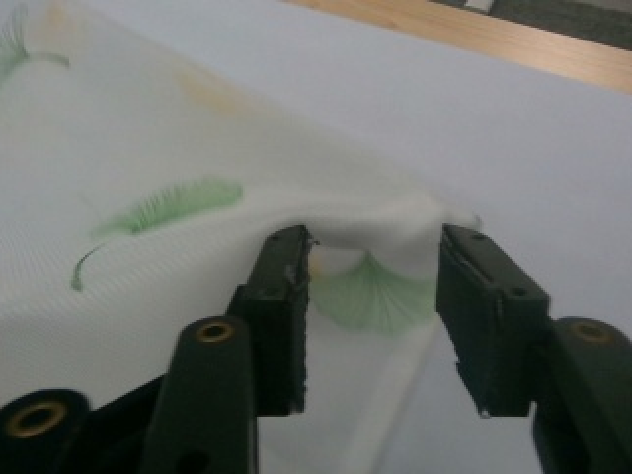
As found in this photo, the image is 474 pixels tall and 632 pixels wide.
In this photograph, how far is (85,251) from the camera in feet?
0.610

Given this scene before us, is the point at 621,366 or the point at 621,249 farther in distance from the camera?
the point at 621,249

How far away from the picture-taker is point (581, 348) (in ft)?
0.204

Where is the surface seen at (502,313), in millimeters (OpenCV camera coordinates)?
(32, 13, 71)

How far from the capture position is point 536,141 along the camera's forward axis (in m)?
0.195

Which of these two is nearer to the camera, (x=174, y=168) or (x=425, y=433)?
(x=425, y=433)

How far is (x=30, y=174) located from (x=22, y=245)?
0.041 meters

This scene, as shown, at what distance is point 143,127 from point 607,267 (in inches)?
8.66

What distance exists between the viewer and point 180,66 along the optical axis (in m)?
0.229

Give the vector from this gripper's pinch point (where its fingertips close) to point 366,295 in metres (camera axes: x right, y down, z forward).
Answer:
(0.005, 0.016, 0.049)

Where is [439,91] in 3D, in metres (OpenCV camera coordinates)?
(0.062, -0.073, 0.213)

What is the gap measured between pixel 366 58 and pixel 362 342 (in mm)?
152

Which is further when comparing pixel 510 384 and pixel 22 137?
pixel 22 137

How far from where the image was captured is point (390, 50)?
0.751 ft

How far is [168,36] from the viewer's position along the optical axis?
247mm

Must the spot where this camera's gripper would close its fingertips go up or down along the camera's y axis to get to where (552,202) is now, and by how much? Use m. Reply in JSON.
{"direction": "up", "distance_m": 0.021}

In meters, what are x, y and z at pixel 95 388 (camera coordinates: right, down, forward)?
(-0.081, 0.056, 0.162)

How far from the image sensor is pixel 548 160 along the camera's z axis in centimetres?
18.9

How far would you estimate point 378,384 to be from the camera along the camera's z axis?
0.147 m

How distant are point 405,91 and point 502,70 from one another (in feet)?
0.175

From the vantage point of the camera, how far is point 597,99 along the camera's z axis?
20.4 cm

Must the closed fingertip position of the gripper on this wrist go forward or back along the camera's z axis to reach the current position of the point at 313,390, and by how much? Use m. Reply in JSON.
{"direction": "forward", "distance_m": 0.037}

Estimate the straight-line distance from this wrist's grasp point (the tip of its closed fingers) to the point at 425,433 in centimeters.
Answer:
7.8

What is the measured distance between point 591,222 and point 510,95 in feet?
0.248

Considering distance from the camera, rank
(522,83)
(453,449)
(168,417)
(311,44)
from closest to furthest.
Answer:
(168,417)
(453,449)
(522,83)
(311,44)

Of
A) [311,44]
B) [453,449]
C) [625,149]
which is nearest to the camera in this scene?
[453,449]

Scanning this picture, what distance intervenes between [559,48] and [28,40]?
12.17 inches
